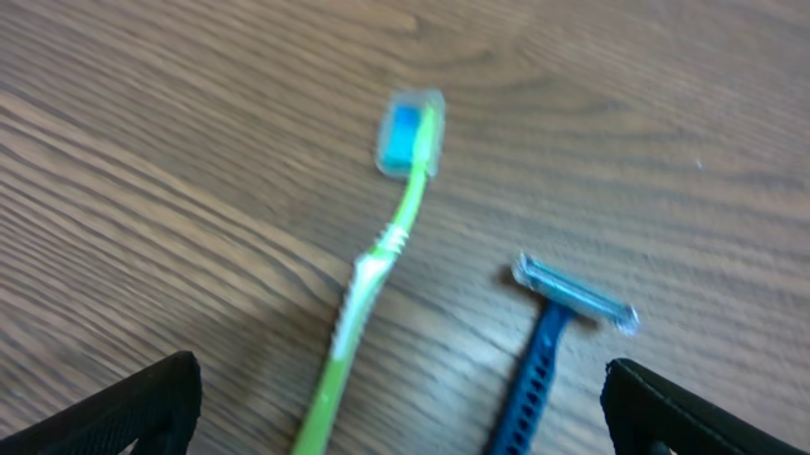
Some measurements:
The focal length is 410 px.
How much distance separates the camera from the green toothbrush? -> 6.5 in
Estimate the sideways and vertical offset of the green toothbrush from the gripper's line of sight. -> right: 0.1 in, then up: 1.4 in
